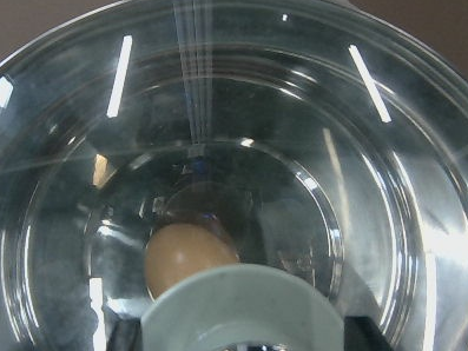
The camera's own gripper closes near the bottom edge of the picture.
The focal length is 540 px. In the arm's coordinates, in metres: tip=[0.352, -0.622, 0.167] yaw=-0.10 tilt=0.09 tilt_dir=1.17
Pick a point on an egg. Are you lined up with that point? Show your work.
Egg: pixel (183, 250)
Where the gripper would land: (242, 346)
Offset right in the image ≈ -0.018 m
Offset up in the image ≈ 0.009 m
Image right, in the arm's axes = (cos(yaw), sin(yaw)) = (cos(-0.10), sin(-0.10)) = (0.995, -0.100)
Image up, in the arm's axes = (-sin(yaw), cos(yaw)) = (0.100, 0.995)
Move = offset right × image right + offset up × image up = -0.018 × (0.995, -0.100) + 0.009 × (0.100, 0.995) = (-0.017, 0.011) m
New position = tip + move = (0.352, -0.622) + (-0.017, 0.011) = (0.335, -0.611) m
Distance to move = √((-0.017)² + 0.011²) = 0.02025 m
Lined up (within 0.02 m)? 0.02025 ≥ 0.02, so no
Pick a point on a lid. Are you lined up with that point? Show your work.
Lid: pixel (285, 174)
Where the gripper would land: (242, 346)
Offset right in the image ≈ 0.035 m
Offset up in the image ≈ 0.042 m
Image right, in the arm's axes = (cos(yaw), sin(yaw)) = (cos(-0.10), sin(-0.10)) = (0.995, -0.100)
Image up, in the arm's axes = (-sin(yaw), cos(yaw)) = (0.100, 0.995)
Move = offset right × image right + offset up × image up = 0.035 × (0.995, -0.100) + 0.042 × (0.100, 0.995) = (0.039, 0.038) m
New position = tip + move = (0.352, -0.622) + (0.039, 0.038) = (0.391, -0.584) m
Distance to move = √(0.039² + 0.038²) = 0.054 m
Lined up (within 0.02 m)? 0.054 ≥ 0.02, so no
